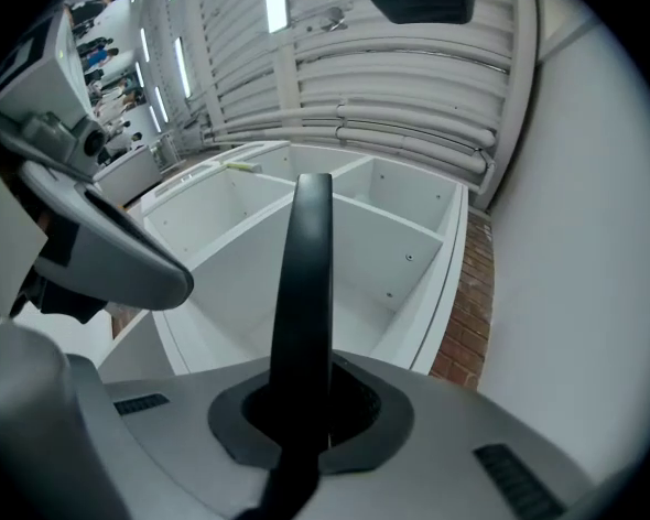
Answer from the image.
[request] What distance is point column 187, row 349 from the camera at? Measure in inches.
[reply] 5.1 in
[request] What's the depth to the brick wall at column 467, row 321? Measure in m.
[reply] 0.460 m
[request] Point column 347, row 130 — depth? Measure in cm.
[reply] 106.0 cm
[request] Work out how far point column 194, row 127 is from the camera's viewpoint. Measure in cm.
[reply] 212.5 cm
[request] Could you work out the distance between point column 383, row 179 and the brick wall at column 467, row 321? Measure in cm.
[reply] 56.9 cm
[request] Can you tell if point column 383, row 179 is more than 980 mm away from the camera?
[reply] nope
